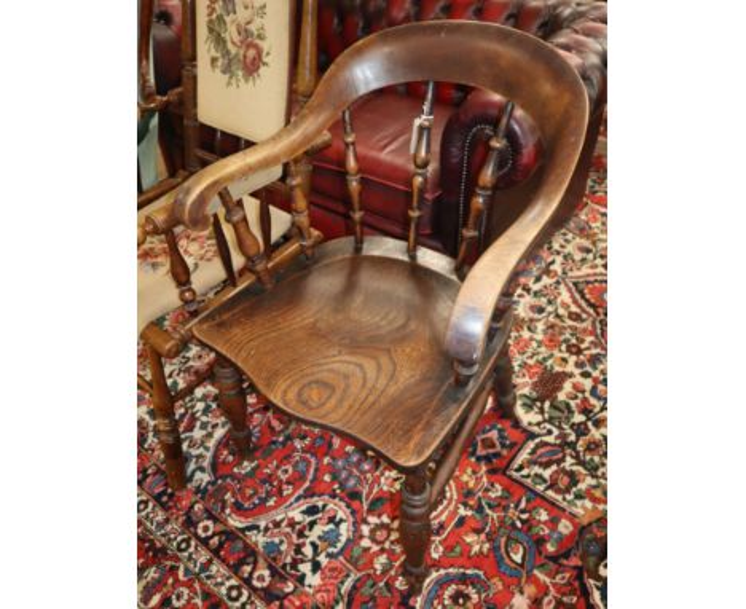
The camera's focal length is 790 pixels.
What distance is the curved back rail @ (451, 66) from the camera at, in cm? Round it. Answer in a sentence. The curved back rail @ (451, 66) sits about 119 cm away.
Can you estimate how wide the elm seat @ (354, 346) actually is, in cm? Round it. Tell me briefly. 39 cm
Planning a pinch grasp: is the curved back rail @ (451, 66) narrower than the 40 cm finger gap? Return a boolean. false
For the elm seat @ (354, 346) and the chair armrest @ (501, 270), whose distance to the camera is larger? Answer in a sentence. The elm seat is the more distant one.
